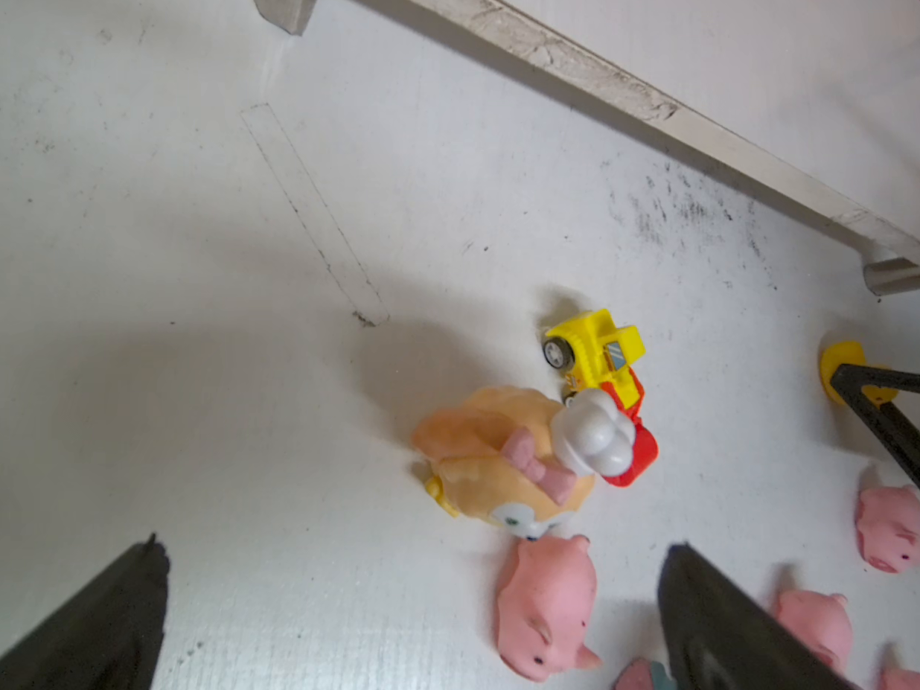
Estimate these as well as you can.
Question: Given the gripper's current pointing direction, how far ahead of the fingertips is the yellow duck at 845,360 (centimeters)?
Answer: 21 cm.

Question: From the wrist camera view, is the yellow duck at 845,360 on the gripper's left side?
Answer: No.

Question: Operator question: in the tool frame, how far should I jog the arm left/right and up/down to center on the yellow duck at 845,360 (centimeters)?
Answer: Right 28 cm / down 10 cm.

